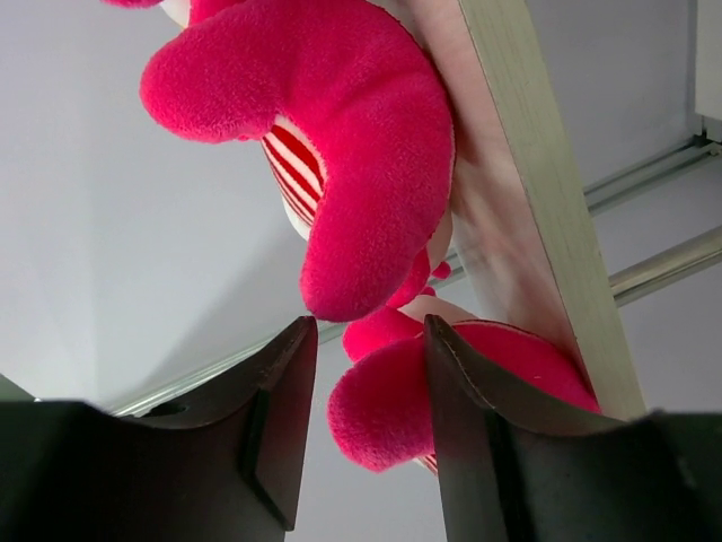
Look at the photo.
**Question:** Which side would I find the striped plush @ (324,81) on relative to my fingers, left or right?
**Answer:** Left

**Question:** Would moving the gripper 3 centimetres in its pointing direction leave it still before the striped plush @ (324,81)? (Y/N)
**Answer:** Y

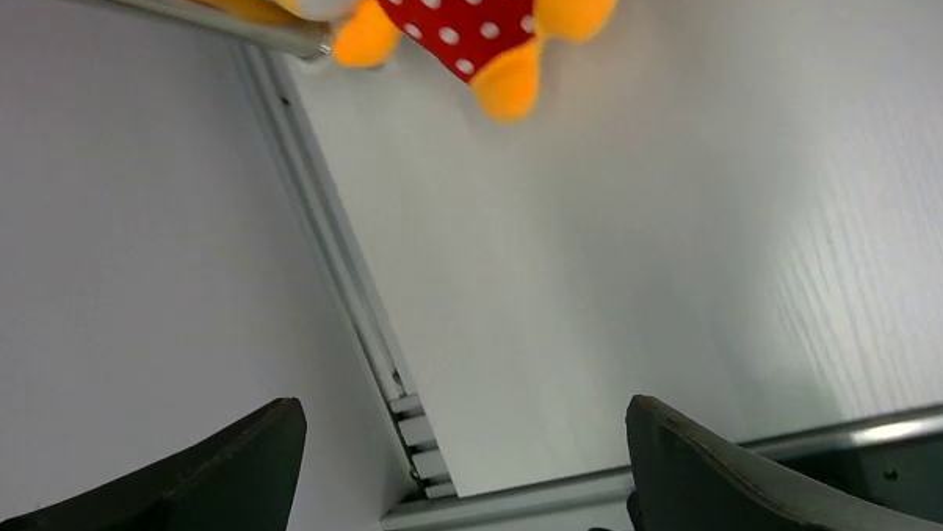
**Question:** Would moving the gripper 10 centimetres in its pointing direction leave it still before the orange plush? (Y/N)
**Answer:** Y

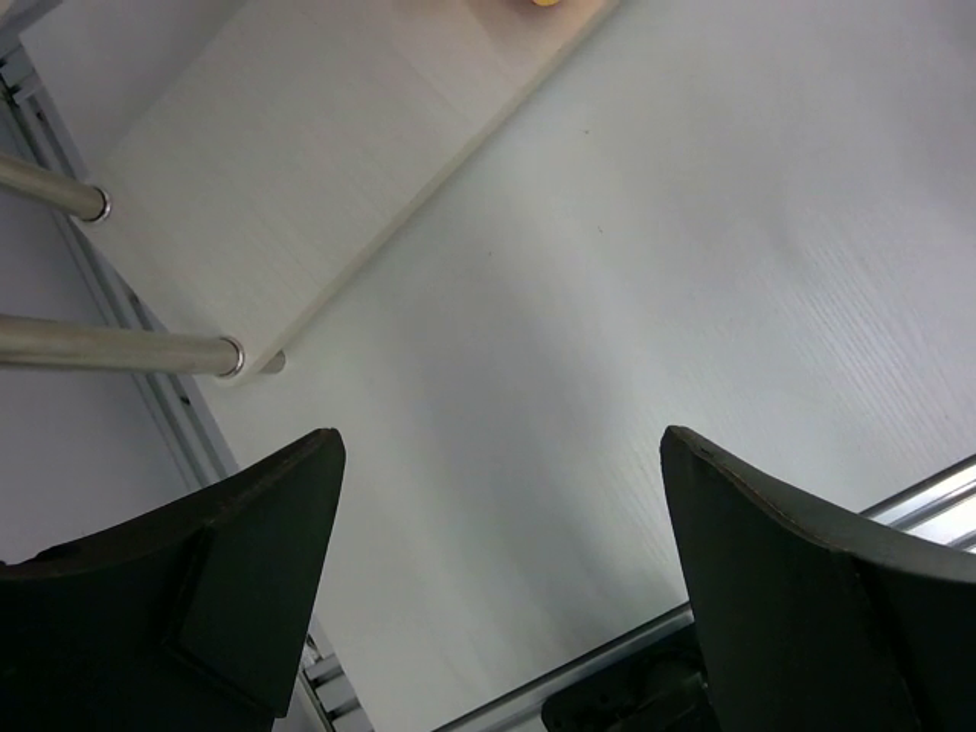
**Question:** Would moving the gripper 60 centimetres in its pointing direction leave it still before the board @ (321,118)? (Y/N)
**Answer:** N

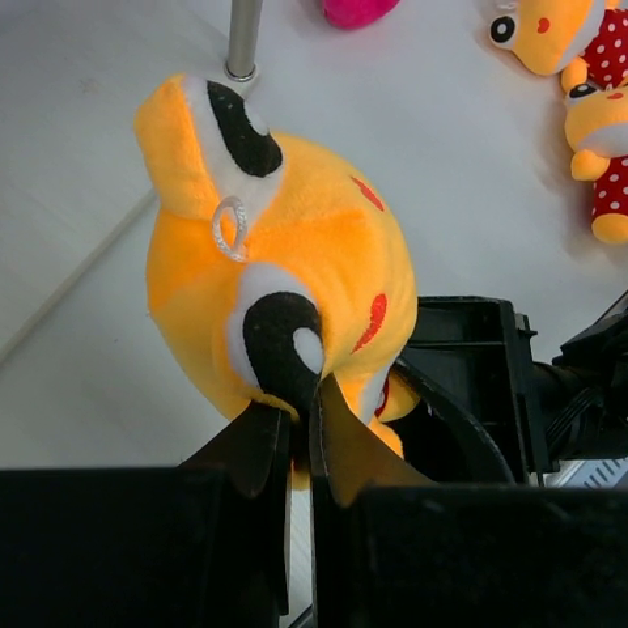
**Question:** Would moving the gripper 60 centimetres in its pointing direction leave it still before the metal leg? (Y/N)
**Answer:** N

